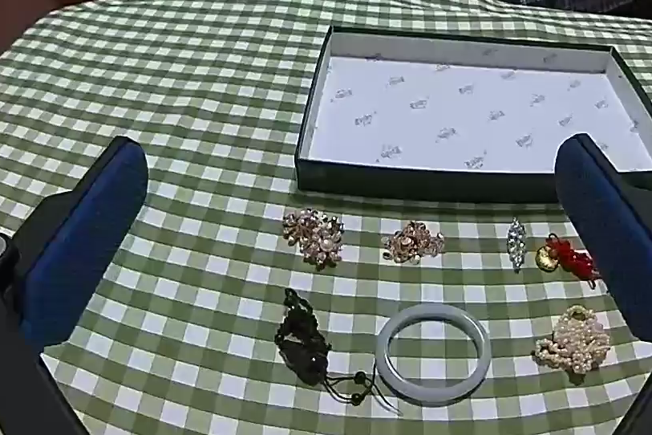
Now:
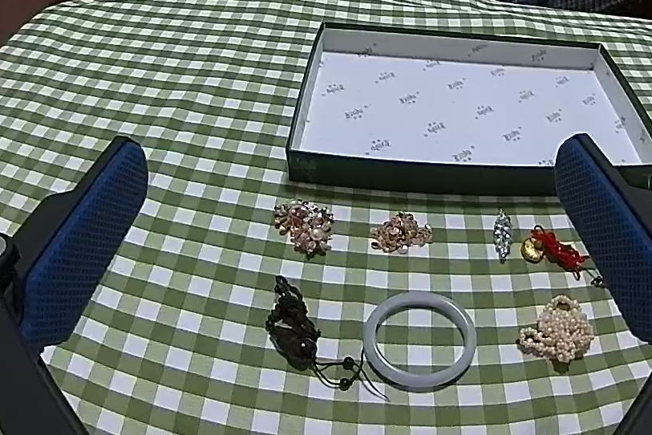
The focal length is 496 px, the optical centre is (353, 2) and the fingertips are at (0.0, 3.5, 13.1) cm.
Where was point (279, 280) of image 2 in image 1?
[288, 292]
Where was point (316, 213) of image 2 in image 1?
[326, 223]
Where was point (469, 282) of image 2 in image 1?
[483, 292]
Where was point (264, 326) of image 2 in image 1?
[273, 340]
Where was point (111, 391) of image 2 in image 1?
[116, 406]
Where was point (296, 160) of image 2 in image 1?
[305, 169]
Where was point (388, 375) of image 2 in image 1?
[401, 389]
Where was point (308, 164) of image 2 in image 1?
[317, 172]
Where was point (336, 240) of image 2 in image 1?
[346, 251]
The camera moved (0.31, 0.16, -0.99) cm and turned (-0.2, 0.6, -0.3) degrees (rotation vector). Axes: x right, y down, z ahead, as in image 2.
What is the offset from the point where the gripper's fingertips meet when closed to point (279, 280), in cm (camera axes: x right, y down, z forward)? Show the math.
Match in image 1: (288, 292)
Lens distortion: too large to triangulate
Estimated depth ≈ 28.2 cm
Right of the camera ≈ -4.8 cm
Down from the camera ≈ 17.9 cm
Offset = (right, down, depth) - fingertips = (-4.8, 17.9, 28.2) - (0.0, 3.5, 13.1) = (-4.8, 14.4, 15.1) cm
Between the fingers? no
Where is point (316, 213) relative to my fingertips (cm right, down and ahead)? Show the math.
Match in image 1: (326, 223)
Lens distortion: too large to triangulate
Estimated depth ≈ 33.7 cm
Right of the camera ≈ -2.7 cm
Down from the camera ≈ 15.3 cm
Offset = (right, down, depth) - fingertips = (-2.7, 15.3, 33.7) - (0.0, 3.5, 13.1) = (-2.7, 11.8, 20.6) cm
Between the fingers? no
